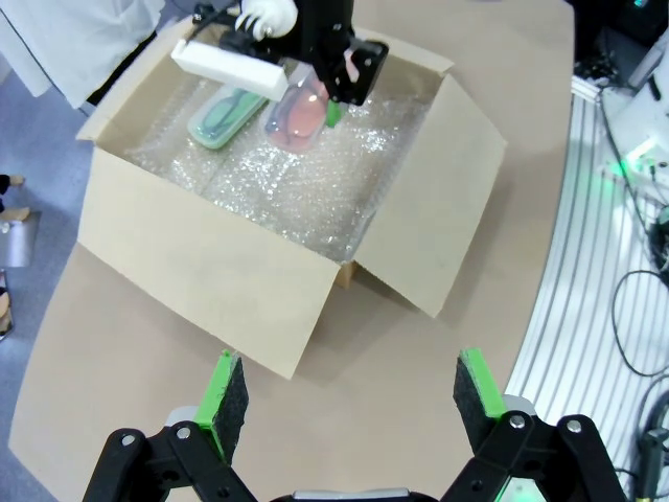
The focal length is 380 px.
Does the surface at (257, 62) appear deeper in the image than the surface at (199, 114)?
=> no
Straight-line distance, the green case at (225, 114) to the pink case at (298, 110)?
=> 15.1 cm
please estimate depth for the surface at (448, 401)
=> 38.5 cm
Does the pink case at (298, 110) lie farther from the camera than the green case at (225, 114)?
=> no
depth from camera for the surface at (318, 205)
=> 44.3 cm
